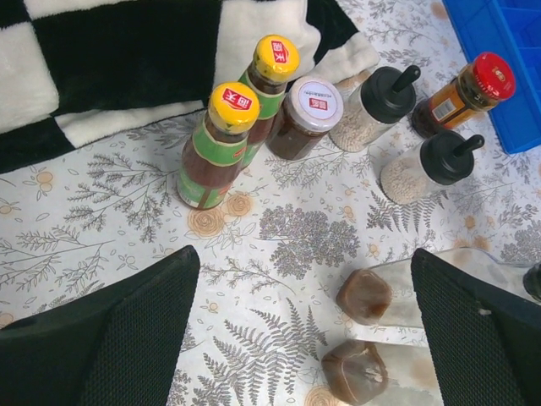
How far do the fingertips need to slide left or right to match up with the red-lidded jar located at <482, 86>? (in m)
Probably 0.210 metres right.
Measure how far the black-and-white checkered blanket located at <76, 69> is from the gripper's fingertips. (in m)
Distance is 0.267 metres.
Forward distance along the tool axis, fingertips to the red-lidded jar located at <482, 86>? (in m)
Roughly 0.314 metres.
